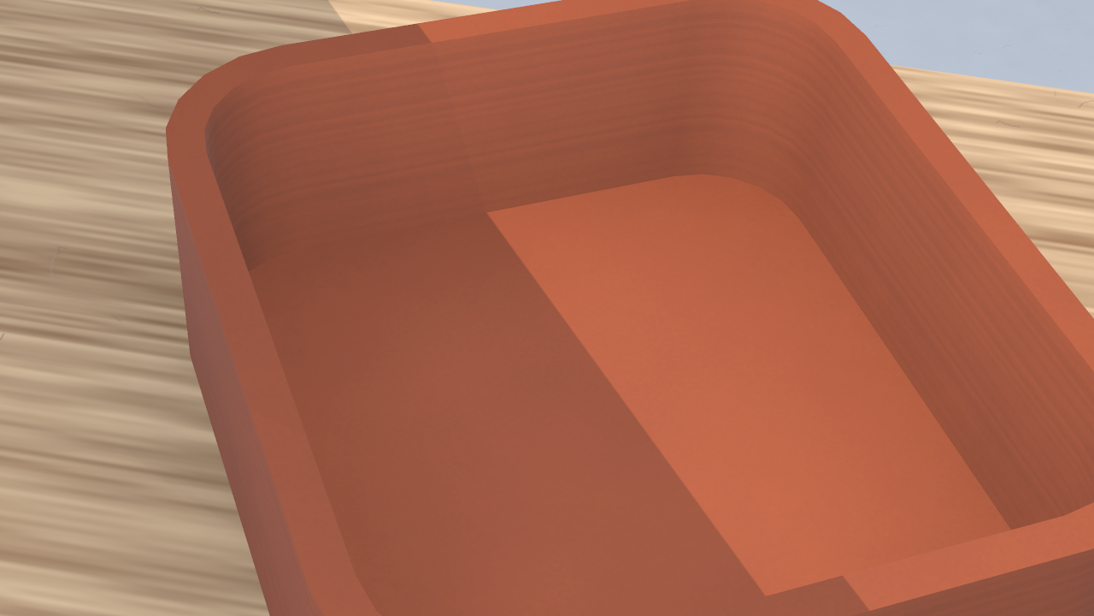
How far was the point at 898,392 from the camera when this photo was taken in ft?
1.050

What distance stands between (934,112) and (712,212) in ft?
0.210

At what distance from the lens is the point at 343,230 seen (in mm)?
339

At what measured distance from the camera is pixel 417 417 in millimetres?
309

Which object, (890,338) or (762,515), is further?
(890,338)

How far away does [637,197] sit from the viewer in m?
0.354

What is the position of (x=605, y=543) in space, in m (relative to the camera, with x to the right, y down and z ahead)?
(0.009, 0.038, 0.292)

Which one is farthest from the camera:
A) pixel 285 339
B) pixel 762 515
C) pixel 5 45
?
pixel 5 45

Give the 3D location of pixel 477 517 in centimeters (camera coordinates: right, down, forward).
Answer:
(-1.1, 3.4, 29.4)

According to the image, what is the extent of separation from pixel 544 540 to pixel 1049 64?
1376 millimetres

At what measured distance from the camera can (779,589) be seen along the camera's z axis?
0.287 meters

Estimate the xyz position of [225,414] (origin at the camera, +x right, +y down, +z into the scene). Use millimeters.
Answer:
(-51, 17, 284)

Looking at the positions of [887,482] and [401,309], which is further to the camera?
[401,309]

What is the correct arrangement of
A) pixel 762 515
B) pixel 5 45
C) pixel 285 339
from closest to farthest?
1. pixel 762 515
2. pixel 285 339
3. pixel 5 45

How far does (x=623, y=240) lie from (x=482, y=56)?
0.047 meters

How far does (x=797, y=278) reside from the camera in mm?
340

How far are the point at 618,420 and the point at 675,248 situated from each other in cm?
4.6

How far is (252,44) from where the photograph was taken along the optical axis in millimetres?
388

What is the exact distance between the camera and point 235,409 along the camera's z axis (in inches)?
10.60

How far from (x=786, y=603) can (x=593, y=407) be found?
0.282 ft

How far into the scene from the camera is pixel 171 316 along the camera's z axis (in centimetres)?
32.8

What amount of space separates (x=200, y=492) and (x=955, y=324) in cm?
12.9
